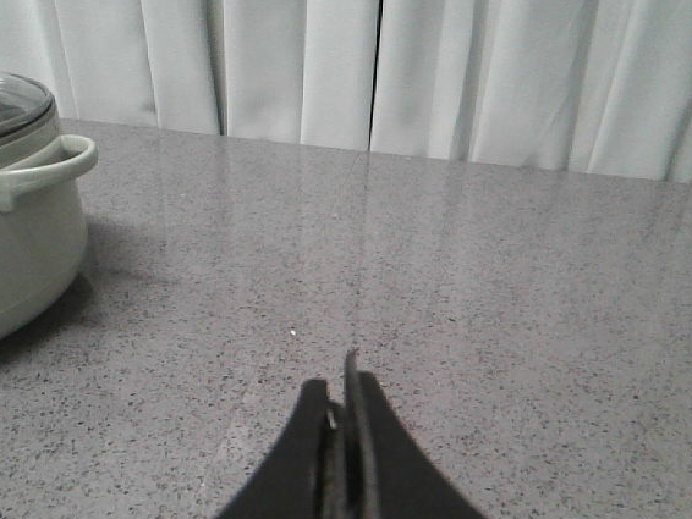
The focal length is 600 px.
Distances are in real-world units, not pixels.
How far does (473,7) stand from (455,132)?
0.142 meters

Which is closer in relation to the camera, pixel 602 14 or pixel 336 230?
pixel 336 230

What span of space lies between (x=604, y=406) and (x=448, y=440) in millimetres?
106

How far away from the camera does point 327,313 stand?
44.8 cm

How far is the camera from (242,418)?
348 mm

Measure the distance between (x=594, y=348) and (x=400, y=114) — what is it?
0.419 m

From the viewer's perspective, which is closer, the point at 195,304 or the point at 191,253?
the point at 195,304

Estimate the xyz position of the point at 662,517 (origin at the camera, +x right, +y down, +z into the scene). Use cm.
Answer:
(15.7, 12.9, 30.7)

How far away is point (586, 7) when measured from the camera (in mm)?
660

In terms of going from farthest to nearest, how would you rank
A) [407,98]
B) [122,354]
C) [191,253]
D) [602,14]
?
1. [407,98]
2. [602,14]
3. [191,253]
4. [122,354]

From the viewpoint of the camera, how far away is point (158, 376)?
37.5 cm

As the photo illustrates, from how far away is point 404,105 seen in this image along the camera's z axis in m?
0.747

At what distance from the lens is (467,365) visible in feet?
1.325

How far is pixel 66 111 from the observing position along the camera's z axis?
82.7cm

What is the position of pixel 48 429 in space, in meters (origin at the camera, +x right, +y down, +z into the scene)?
(-0.165, 0.094, 0.332)

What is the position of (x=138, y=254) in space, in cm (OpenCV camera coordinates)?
(-17.6, -0.4, 50.9)

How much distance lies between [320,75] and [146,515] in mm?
580

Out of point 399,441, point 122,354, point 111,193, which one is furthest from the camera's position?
point 111,193

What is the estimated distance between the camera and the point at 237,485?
1.009 ft

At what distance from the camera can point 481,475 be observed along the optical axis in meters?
0.323

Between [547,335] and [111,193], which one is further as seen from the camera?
[111,193]

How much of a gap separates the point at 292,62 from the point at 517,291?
430mm

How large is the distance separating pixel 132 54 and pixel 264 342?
52.7 cm
